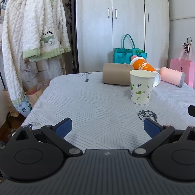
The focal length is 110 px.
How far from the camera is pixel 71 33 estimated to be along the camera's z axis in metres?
1.08

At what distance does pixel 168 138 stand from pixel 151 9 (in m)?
1.32

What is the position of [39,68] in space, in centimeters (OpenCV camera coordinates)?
(-67.2, -32.9, 114.0)

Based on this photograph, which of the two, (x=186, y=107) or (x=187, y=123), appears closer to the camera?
(x=187, y=123)

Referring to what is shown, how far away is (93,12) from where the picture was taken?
2.658 ft

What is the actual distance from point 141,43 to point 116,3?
48.7cm

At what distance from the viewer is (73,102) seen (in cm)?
30.4

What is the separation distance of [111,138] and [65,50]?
91.3 centimetres

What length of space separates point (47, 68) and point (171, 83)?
3.282 ft

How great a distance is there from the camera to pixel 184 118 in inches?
8.28

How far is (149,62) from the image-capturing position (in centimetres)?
111.7

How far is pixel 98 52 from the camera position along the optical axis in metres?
1.02

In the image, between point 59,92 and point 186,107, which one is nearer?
point 186,107

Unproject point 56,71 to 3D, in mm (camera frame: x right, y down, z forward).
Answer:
(-406, -252, 1029)

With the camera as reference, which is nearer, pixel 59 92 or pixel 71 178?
pixel 71 178

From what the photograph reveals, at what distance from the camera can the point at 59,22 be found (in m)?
0.76

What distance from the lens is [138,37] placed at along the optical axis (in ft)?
3.18
